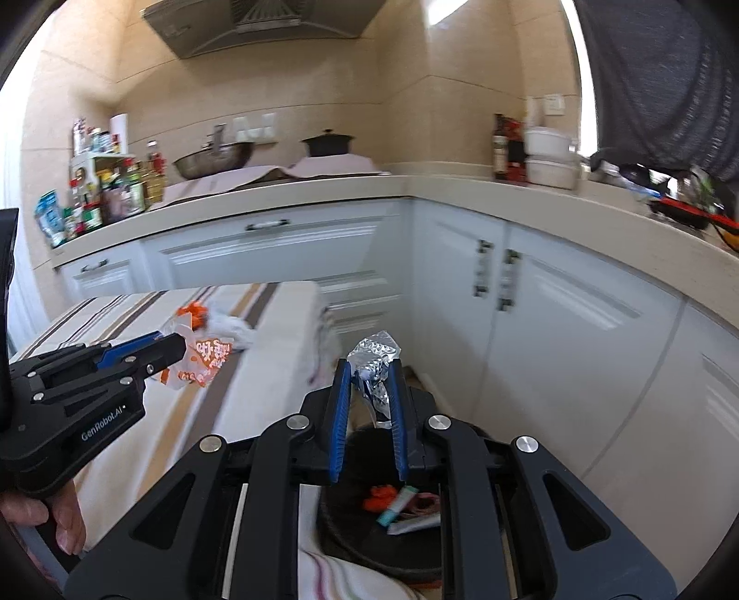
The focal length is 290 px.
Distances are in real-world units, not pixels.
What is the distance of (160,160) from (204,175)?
0.865 feet

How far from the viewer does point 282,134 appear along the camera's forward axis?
3.498 feet

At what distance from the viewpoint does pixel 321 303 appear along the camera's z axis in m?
0.51

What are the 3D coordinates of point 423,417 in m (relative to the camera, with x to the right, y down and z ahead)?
(0.017, 0.038, 0.084)

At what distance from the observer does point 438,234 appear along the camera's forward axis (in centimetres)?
70.5

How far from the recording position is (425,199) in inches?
27.65

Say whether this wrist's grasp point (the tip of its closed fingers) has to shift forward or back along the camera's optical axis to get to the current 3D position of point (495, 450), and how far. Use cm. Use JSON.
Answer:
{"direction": "back", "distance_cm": 5.8}

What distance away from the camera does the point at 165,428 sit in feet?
0.66

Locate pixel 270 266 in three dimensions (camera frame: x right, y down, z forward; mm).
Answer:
(-278, -88, 758)

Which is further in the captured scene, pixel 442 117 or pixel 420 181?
pixel 442 117

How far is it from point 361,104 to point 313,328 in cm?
117.7

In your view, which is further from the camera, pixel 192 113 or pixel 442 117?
pixel 192 113

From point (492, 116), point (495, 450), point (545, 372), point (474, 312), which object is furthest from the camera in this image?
point (492, 116)

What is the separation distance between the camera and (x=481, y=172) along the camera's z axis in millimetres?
873

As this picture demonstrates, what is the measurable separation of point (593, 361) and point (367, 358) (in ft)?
1.23

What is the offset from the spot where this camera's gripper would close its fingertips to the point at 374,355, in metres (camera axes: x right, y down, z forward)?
(0.001, -0.008, 0.012)

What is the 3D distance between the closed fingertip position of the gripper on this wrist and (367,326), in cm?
81.6

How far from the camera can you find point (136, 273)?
0.62 metres

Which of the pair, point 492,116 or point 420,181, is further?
point 492,116

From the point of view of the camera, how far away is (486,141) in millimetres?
848

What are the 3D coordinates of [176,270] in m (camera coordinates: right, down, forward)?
(-0.550, -0.078, 0.672)

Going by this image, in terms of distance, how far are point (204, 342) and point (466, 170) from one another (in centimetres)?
93.8

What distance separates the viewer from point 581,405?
1.091 feet

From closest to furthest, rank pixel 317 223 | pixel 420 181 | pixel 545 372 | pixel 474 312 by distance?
pixel 545 372 → pixel 474 312 → pixel 420 181 → pixel 317 223

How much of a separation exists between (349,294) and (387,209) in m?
0.28

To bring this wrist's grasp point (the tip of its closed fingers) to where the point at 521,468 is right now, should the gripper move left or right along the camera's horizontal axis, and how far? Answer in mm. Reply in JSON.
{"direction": "right", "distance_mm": 38}

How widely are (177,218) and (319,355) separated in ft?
1.82
